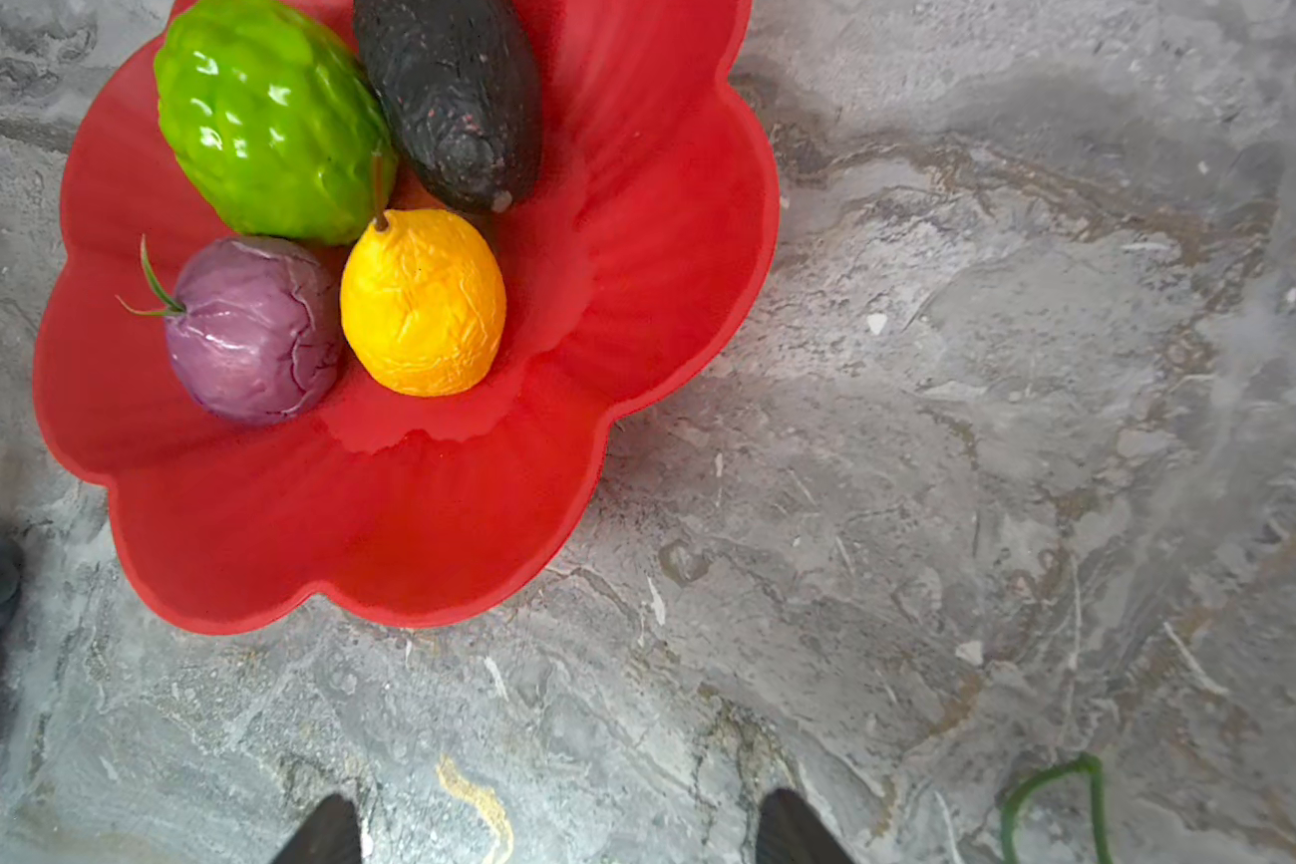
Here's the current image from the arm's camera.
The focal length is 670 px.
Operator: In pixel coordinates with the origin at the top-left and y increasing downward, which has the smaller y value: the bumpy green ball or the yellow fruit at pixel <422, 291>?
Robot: the bumpy green ball
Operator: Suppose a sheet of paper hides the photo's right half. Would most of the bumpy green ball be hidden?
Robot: no
